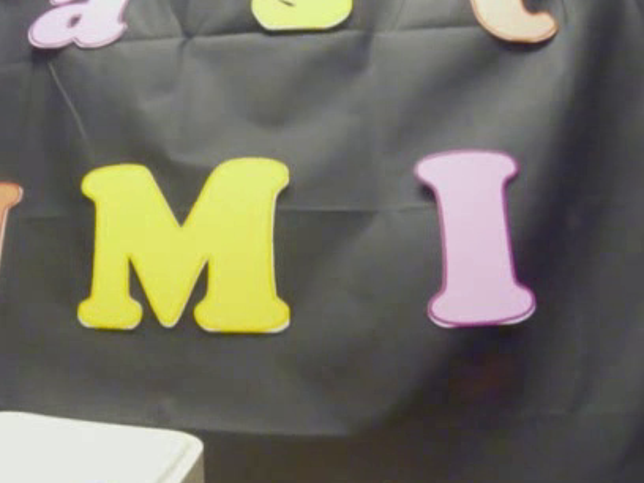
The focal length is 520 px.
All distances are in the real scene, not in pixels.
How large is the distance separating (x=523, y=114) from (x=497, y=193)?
172 millimetres

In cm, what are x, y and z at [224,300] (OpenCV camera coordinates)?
(-15.0, 10.4, 76.0)

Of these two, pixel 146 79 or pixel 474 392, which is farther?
pixel 146 79

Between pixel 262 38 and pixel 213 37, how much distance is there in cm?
9.6

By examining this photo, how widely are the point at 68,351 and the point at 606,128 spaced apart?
103.0 cm

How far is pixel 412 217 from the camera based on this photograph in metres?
0.771

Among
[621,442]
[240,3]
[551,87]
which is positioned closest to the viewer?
[621,442]

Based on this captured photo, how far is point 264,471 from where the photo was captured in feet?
2.283

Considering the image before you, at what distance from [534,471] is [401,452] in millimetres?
234

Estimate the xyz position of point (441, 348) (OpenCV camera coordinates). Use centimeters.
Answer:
(18.1, 17.5, 71.6)

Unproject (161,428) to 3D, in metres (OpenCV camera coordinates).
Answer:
(-0.249, 0.337, 0.714)

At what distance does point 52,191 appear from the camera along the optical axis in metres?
0.812

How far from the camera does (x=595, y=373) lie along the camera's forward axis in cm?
69.8

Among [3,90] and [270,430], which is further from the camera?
[3,90]

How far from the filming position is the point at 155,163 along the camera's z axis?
81.0 cm

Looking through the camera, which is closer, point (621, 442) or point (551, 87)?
point (621, 442)

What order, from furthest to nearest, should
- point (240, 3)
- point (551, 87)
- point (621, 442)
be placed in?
point (240, 3) > point (551, 87) > point (621, 442)

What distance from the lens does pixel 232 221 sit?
0.785 m

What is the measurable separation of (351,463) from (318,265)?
0.352 m

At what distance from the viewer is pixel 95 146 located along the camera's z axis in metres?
0.822

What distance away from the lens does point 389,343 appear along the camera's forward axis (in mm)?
725

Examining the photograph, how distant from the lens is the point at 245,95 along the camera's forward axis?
84.0 centimetres

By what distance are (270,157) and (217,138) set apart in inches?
4.00
